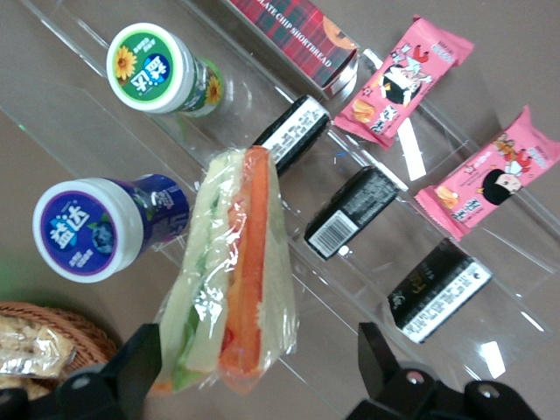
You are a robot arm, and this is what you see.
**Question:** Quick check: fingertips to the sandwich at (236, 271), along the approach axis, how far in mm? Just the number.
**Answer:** 12

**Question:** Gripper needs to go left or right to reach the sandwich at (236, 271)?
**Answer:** left

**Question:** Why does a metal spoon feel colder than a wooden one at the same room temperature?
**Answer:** Metal conducts heat away from your hand faster than wood does.

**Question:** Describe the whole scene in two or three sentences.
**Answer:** Several packaged items sit on and around clear plastic trays on a grey-brown surface, including two round tubs, small boxes, snack packets and a clear-wrapped item with pale and orange strips. A woven basket holding wrapped food is at the lower left. Black gripper fingers reach in from the bottom edge.

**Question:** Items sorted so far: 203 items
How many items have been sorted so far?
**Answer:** 203 items have been sorted so far.

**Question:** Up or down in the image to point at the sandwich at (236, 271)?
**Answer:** up

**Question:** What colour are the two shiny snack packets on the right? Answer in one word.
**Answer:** Pink

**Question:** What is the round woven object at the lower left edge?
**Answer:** A wicker basket

